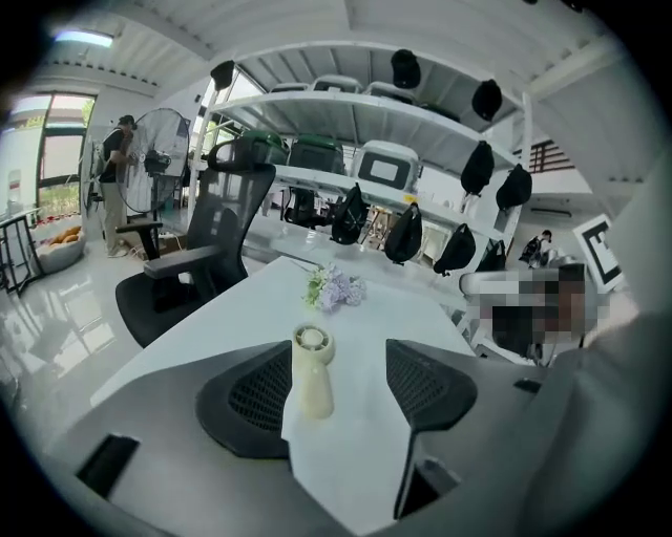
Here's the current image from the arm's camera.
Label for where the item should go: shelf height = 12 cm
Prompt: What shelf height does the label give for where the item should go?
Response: The label gives a shelf height of 12 cm.

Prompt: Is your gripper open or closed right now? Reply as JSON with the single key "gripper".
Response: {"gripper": "open"}

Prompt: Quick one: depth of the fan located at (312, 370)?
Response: 18.5 centimetres

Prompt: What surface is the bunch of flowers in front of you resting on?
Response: The flowers are resting on a white table.

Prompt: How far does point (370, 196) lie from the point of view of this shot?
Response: 68.5 centimetres

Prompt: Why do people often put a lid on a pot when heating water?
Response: A lid traps heat and steam, so the water boils sooner.

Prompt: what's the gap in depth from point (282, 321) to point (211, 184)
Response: 34.5 centimetres

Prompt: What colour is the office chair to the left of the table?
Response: Black

